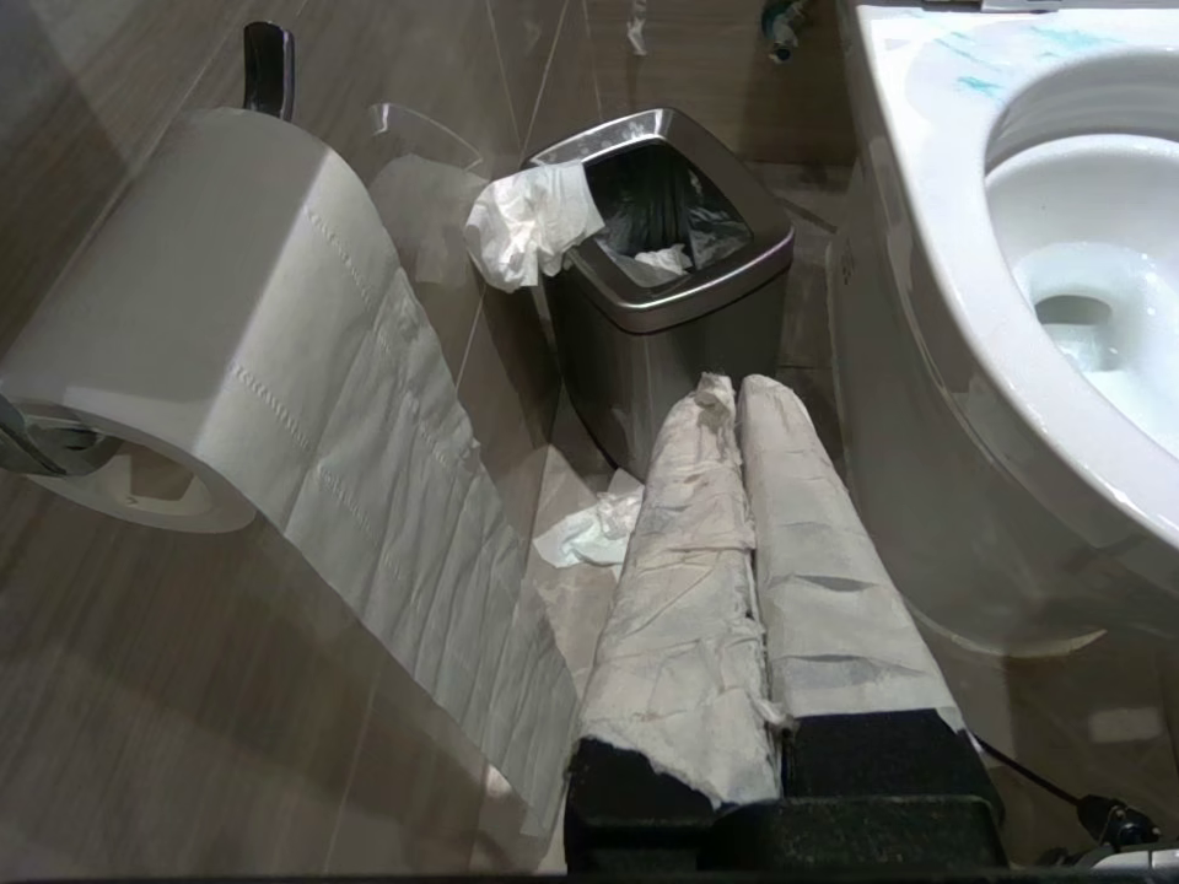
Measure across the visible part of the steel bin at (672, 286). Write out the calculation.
Real size ~ 21.7 cm
Edges: (551, 312), (792, 262)
Size in pixels = sqrt((792 - 551)**2 + (312 - 262)**2) = 246 px
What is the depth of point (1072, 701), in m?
0.762
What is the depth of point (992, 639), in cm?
77.5
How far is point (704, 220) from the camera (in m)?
0.747
